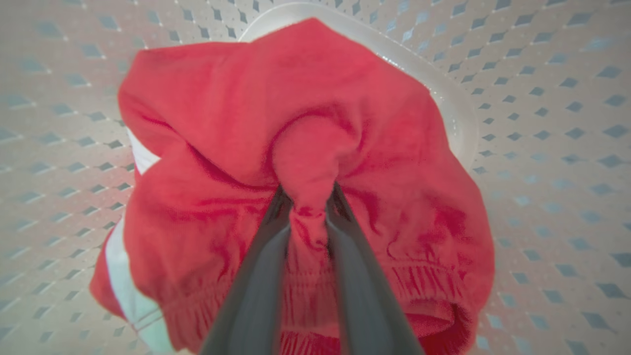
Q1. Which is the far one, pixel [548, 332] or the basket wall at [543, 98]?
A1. The basket wall at [543, 98]

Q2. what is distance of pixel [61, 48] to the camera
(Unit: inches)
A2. 3.4 inches

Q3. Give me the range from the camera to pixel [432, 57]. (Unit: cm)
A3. 15.5 centimeters

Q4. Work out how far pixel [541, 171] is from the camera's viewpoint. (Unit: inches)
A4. 4.5 inches

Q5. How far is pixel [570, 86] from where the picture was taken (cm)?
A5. 10.2 centimeters

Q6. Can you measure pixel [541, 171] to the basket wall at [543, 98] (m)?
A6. 0.036 meters

